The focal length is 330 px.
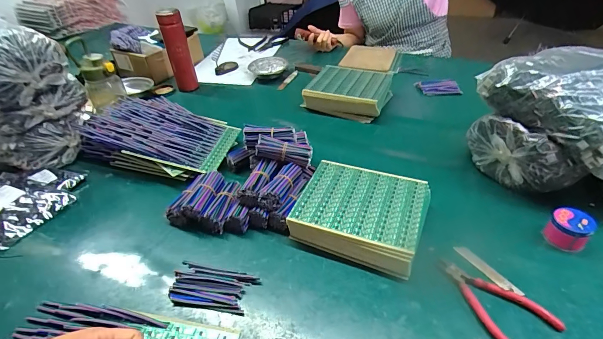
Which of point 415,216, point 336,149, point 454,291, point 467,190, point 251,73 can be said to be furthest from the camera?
point 251,73

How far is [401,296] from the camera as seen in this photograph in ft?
1.491

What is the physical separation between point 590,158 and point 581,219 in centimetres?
9.3

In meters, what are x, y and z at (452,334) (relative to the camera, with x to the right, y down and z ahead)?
(0.187, 0.204, 0.407)

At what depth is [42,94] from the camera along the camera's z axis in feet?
2.188

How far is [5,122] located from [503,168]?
3.090ft

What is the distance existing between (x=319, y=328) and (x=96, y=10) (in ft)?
5.645

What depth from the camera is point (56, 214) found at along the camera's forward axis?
603 mm

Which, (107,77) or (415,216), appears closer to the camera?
(415,216)

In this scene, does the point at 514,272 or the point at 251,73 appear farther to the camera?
the point at 251,73

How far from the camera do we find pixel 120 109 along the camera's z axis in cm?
76.3

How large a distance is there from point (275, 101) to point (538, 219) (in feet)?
2.232

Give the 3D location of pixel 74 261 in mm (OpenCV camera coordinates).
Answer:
(-358, 144, 518)

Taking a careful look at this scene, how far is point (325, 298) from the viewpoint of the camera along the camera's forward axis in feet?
1.506

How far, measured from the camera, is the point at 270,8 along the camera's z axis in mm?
2475

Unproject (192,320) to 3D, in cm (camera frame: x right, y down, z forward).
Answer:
(-14.5, 20.0, 43.7)

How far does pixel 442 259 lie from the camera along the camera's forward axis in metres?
0.494

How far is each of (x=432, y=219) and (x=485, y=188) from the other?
0.478 ft

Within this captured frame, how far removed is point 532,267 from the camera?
1.596ft

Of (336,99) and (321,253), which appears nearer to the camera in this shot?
(321,253)

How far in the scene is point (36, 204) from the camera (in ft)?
1.968

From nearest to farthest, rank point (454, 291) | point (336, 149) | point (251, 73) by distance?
point (454, 291) < point (336, 149) < point (251, 73)

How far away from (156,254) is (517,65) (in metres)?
0.660
